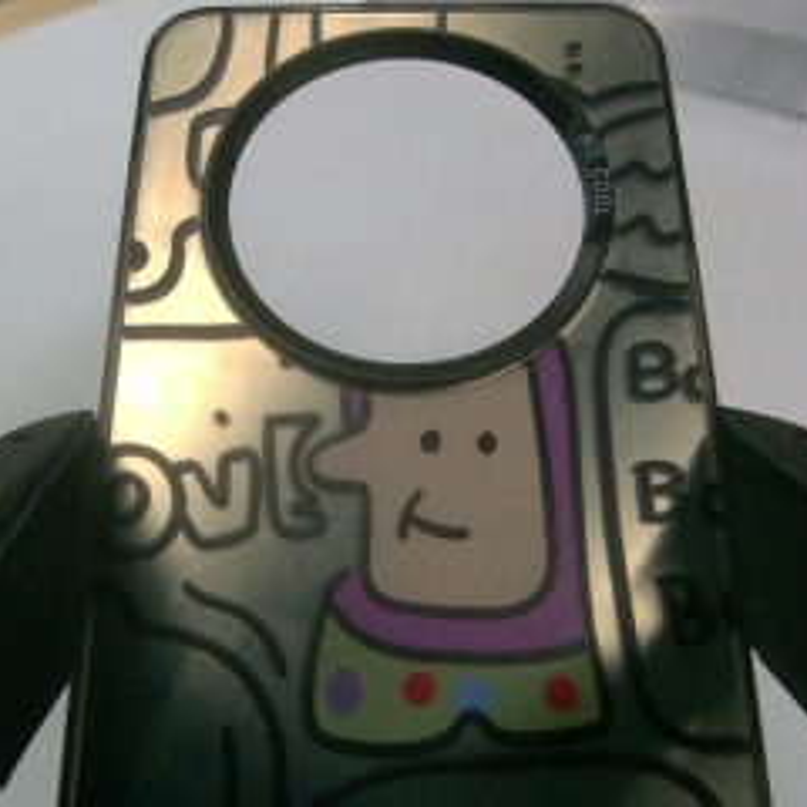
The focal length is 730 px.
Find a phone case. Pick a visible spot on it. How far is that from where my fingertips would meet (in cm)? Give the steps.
Where the fingertips would meet: pixel (388, 452), depth ≈ 11.4 cm
Phone case: pixel (411, 610), depth ≈ 7.8 cm
Ahead = object depth − fingertip depth = 7.8 − 11.4 = -3.6 cm
Right of the fingertips ≈ 0.0 cm
Down from the fingertips ≈ 1.5 cm
Straight-line distance = √(ahead² + right² + down²) = √((-3.6)² + 0.0² + 1.5²) = 3.9 cm
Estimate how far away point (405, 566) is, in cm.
7.9
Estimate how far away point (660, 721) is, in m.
0.08
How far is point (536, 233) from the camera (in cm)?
27.2
